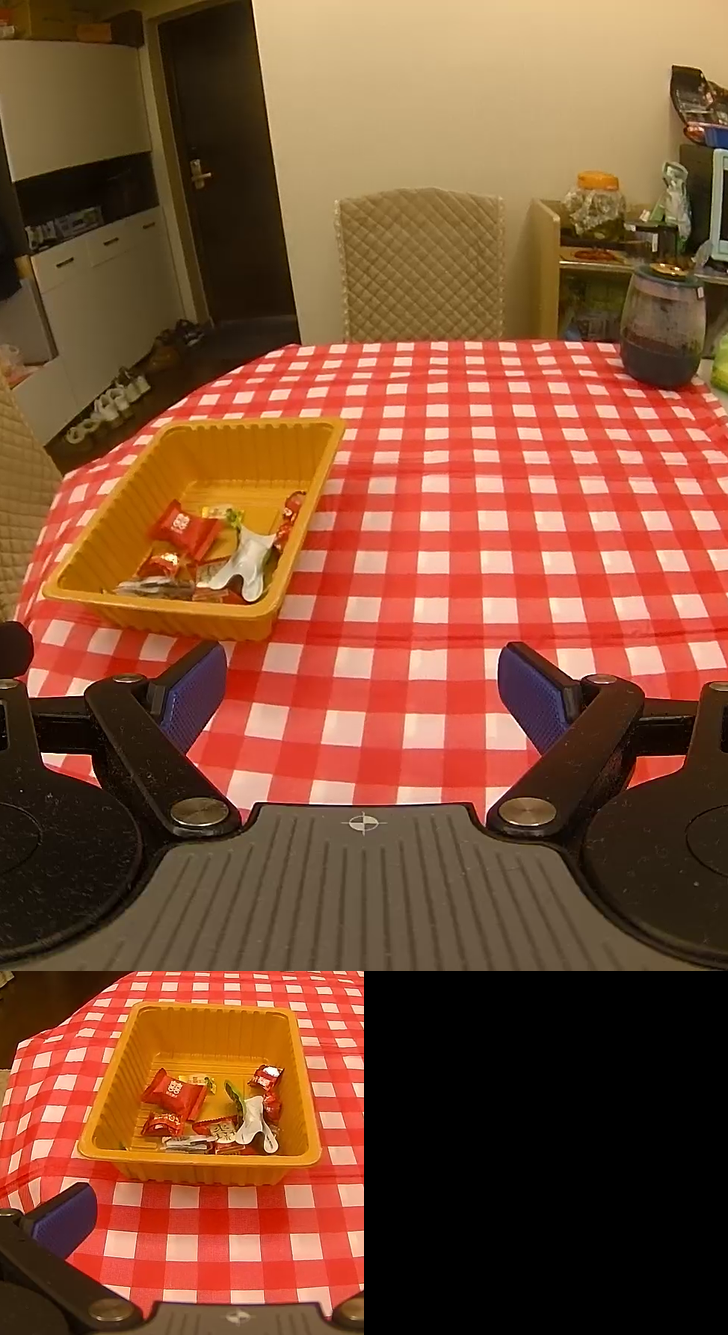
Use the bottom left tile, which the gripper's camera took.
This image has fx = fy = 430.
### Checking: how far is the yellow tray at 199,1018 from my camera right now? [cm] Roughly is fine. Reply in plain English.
Along the camera's viewing axis, the yellow tray at 199,1018 is 54 cm out.

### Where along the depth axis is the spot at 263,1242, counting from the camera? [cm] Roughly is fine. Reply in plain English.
From where the picture was taken, the spot at 263,1242 is about 38 cm away.

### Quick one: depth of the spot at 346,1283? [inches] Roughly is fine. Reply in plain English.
From the viewpoint of this photo, the spot at 346,1283 is 13 in away.

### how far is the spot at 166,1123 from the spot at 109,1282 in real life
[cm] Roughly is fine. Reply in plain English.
Straight-line distance, the spot at 109,1282 to the spot at 166,1123: 18 cm.

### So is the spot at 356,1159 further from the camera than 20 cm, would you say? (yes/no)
Yes

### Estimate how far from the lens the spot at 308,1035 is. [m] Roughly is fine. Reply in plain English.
The camera is separated from the spot at 308,1035 by 0.60 m.

